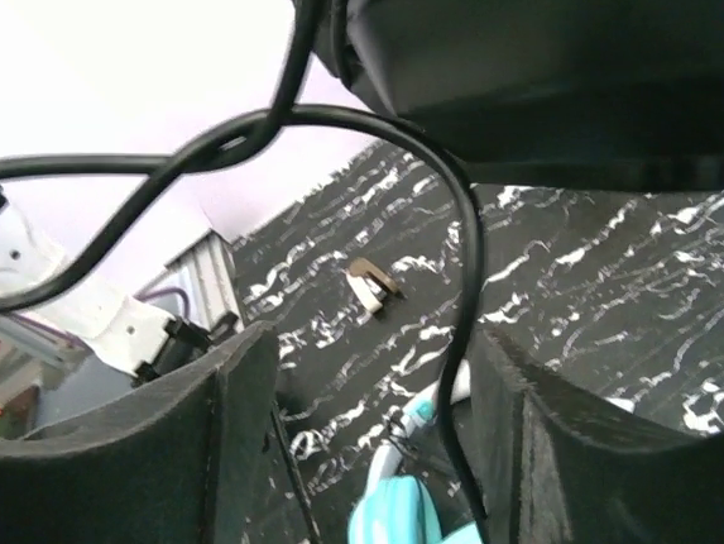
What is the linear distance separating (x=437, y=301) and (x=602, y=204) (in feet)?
0.647

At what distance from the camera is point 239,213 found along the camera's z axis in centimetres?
88.8

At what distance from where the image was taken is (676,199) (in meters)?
0.505

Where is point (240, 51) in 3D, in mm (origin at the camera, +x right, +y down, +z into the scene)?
(-161, -294, 740)

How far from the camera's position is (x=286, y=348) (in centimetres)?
12.6

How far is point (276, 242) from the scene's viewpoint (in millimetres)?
795

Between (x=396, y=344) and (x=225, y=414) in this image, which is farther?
(x=396, y=344)

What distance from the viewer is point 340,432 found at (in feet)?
1.798

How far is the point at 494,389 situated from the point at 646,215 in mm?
495

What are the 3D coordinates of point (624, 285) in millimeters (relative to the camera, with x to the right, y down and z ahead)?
(240, 12, 483)

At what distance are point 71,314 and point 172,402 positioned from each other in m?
0.434

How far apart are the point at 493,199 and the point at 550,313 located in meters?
0.175

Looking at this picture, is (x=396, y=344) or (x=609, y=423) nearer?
(x=609, y=423)

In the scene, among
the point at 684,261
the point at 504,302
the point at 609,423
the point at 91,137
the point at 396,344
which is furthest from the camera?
the point at 91,137

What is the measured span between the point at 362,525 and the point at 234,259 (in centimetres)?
50.7

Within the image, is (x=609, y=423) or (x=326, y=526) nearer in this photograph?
(x=609, y=423)

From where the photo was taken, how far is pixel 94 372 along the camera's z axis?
2.746 feet

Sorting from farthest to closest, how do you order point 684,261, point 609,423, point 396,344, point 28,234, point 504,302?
point 396,344, point 504,302, point 684,261, point 28,234, point 609,423

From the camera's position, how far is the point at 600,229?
20.86 inches

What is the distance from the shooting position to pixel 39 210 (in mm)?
774

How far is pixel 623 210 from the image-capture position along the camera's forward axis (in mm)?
529

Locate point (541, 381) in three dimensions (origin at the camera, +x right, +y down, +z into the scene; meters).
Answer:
(0.032, 0.019, 0.095)

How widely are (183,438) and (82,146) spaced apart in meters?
0.777
